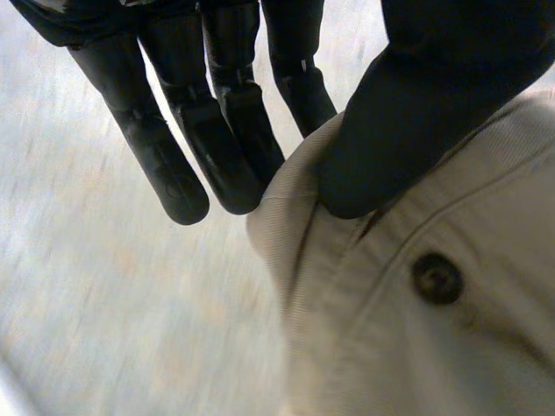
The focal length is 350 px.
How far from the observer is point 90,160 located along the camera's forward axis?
0.578 metres

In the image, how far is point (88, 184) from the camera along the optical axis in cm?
56.5

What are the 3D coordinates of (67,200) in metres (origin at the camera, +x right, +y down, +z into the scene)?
(-0.343, -0.011, 0.559)

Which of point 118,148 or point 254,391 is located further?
point 118,148

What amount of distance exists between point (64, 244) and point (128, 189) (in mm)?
129

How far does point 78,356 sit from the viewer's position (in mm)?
483

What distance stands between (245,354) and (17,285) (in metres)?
0.365

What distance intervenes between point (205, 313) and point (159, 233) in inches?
5.68

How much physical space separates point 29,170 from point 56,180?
5.6 centimetres

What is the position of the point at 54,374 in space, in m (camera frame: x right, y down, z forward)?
(-0.312, 0.234, 0.478)

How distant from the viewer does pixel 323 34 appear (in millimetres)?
627

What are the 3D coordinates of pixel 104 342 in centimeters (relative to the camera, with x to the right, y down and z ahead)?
(-24.6, 19.3, 48.7)

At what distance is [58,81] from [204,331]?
0.527m

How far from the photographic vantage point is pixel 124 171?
0.568 meters

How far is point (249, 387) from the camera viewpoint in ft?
1.498

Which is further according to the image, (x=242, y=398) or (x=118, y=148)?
(x=118, y=148)

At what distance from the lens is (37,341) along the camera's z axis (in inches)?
19.40

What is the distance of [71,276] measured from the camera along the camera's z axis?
0.520 m

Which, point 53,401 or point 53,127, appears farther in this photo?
point 53,127

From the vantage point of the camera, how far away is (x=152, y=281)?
20.07 inches

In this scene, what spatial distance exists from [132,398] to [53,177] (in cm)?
37.4
